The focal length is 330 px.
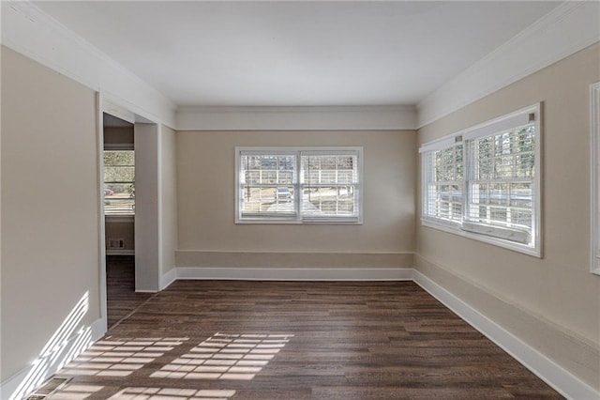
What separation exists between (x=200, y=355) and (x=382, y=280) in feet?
10.0

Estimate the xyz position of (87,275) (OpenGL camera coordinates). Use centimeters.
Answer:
(-186, -66, -290)

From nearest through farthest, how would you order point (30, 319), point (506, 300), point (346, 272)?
1. point (30, 319)
2. point (506, 300)
3. point (346, 272)

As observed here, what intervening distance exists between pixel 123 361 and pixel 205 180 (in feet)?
9.54

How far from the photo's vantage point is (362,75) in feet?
11.7

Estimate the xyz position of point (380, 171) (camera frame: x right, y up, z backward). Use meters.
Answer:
(1.23, 0.44, -5.08)

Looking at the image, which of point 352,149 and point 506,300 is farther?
point 352,149

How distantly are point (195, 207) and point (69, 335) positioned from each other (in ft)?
8.72

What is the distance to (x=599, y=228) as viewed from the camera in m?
2.04

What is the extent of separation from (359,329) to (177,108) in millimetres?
4007

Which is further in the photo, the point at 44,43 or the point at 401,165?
the point at 401,165

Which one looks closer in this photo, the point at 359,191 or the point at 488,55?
the point at 488,55

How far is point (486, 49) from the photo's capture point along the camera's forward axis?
293 centimetres

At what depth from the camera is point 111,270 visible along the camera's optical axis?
18.4 ft

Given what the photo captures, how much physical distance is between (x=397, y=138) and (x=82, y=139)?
160 inches

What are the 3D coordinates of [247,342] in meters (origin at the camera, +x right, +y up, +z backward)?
(-0.49, -1.30, -3.04)

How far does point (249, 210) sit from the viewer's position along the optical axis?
5.16 meters

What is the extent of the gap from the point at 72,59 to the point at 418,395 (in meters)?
3.64

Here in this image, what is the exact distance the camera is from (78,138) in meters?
2.77

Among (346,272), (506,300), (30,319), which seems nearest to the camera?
(30,319)

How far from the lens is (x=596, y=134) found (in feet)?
6.75

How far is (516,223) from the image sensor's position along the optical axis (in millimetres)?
2873

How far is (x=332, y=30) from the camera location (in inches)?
101
